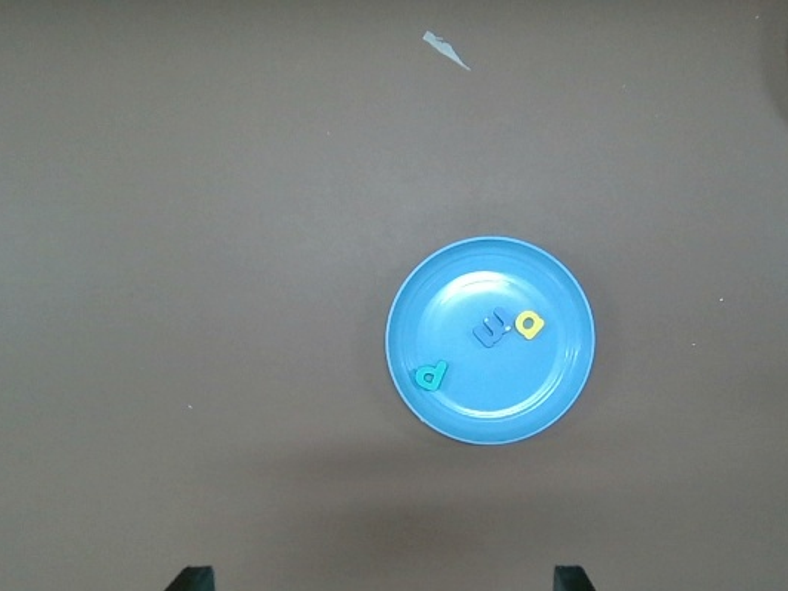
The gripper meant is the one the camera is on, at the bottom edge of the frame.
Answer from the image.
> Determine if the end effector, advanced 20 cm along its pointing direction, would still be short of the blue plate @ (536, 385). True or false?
True
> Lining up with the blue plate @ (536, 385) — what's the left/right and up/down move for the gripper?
Right by 12.1 cm; up by 0.4 cm
